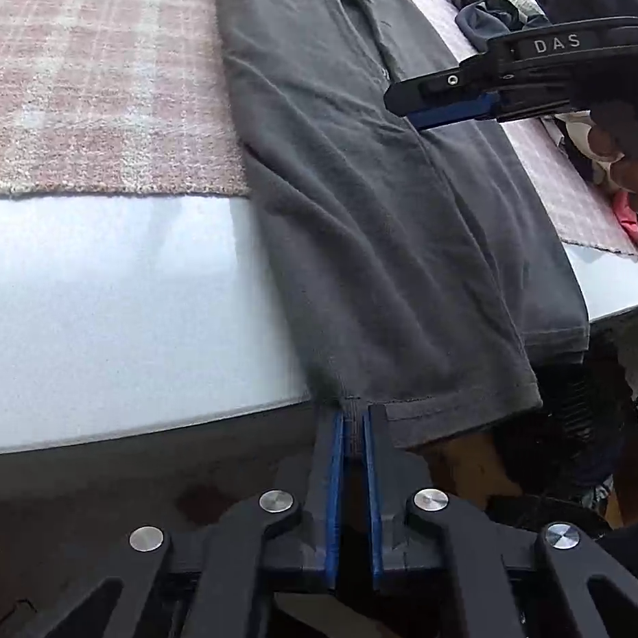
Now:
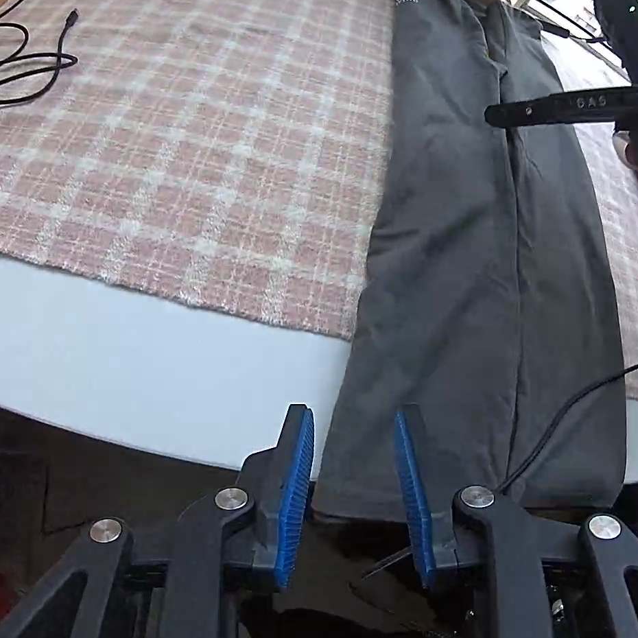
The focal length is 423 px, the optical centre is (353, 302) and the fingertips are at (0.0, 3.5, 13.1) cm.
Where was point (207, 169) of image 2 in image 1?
[22, 44]
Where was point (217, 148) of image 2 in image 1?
[33, 24]
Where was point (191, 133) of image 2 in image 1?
[0, 17]
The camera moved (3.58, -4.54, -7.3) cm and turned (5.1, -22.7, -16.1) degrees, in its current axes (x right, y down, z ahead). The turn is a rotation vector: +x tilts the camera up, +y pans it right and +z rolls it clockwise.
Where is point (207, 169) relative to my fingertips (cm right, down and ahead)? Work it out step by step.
Same point in image 1: (22, 44)
Lens distortion: too large to triangulate
Depth by eye: about 23.5 cm
Right of the camera: about -8.8 cm
Down from the camera: about -8.0 cm
Offset = (right, down, depth) - fingertips = (-8.8, -8.0, 23.5) - (0.0, 3.5, 13.1) = (-8.8, -11.5, 10.4) cm
Between the fingers? no
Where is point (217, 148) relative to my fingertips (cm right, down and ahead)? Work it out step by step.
Same point in image 1: (33, 24)
Lens distortion: too large to triangulate
Depth by eye: about 24.3 cm
Right of the camera: about -8.6 cm
Down from the camera: about -9.6 cm
Offset = (right, down, depth) - fingertips = (-8.6, -9.6, 24.3) - (0.0, 3.5, 13.1) = (-8.6, -13.1, 11.2) cm
Between the fingers? no
